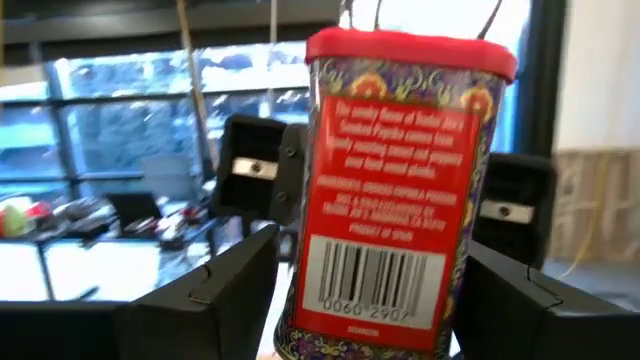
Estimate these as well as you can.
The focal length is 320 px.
<question>Compute the x-y correction (tool frame, no approach) needed to point the gripper at the lid at 481,55. Use millimeters. Reply in plain English.</question>
<answer>23mm to the right and 57mm up in the end effector's frame.</answer>
<question>Compute the x-y correction (tool frame, no approach) needed to point the gripper at the red paprika tin at 407,89. Use millimeters. Reply in plain English.</question>
<answer>8mm to the right and 51mm up in the end effector's frame.</answer>
